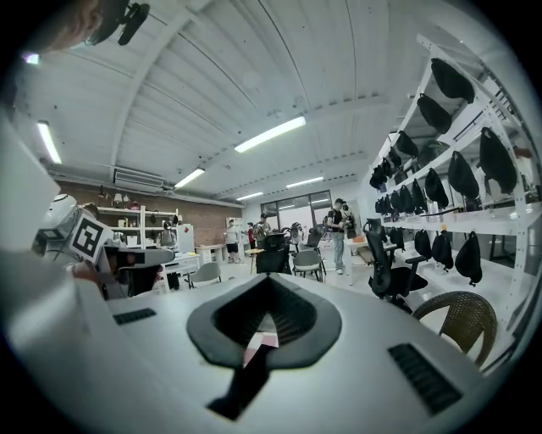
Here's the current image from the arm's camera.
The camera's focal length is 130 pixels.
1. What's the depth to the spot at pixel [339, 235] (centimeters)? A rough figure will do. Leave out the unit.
260
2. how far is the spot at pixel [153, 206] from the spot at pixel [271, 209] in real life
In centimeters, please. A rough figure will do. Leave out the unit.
410
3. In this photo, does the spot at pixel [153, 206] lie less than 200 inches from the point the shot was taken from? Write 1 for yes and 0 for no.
1
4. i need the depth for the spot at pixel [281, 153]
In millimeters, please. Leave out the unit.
2874
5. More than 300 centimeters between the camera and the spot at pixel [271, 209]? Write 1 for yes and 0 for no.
1
